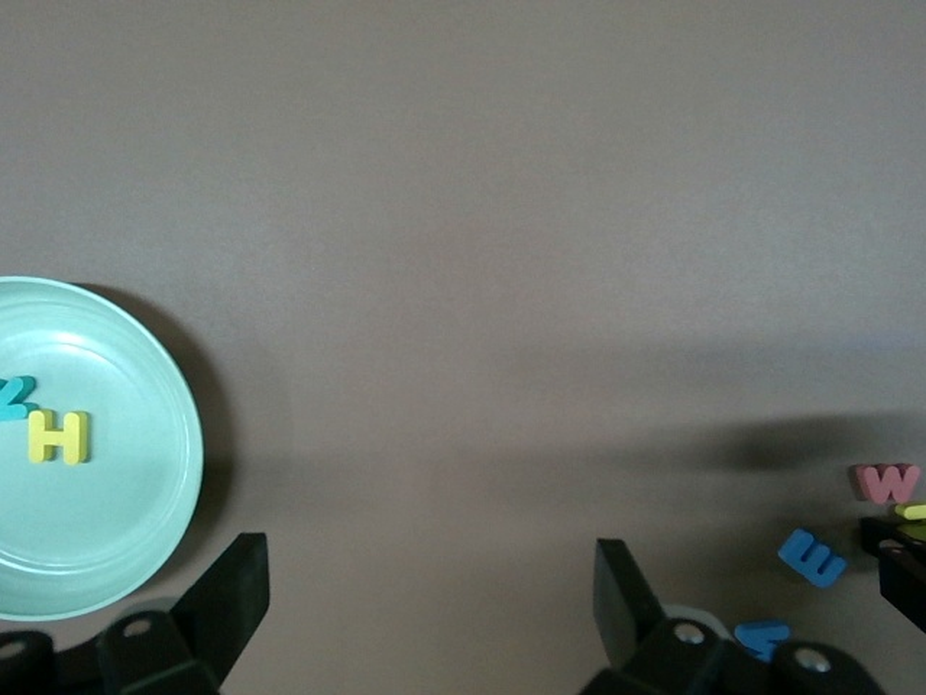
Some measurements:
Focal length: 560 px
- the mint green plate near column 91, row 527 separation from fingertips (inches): 11
